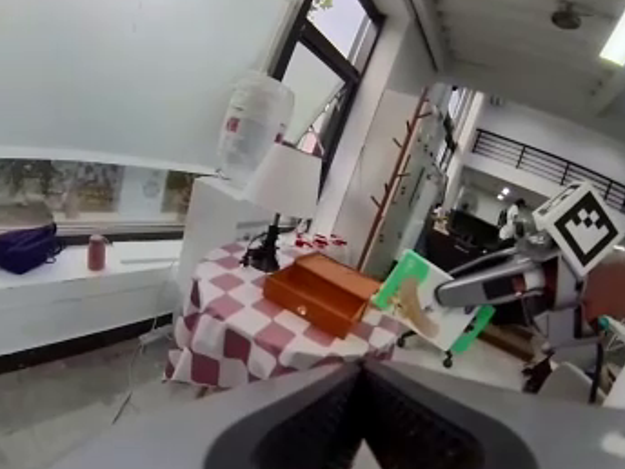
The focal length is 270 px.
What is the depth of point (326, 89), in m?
2.216
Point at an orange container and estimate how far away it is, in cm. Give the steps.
Pixel: (317, 288)
Opposite edges: (284, 268), (361, 313)
Span in pixels = √((361 − 284)² + (313 − 268)²) = 89 px
Physical span ≈ 25.0 cm
Depth = focal length × physical span / span in pixels = 270 × 25.0 / 89 = 75.8 cm
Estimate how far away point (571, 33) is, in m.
1.630
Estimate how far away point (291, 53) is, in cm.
157.7
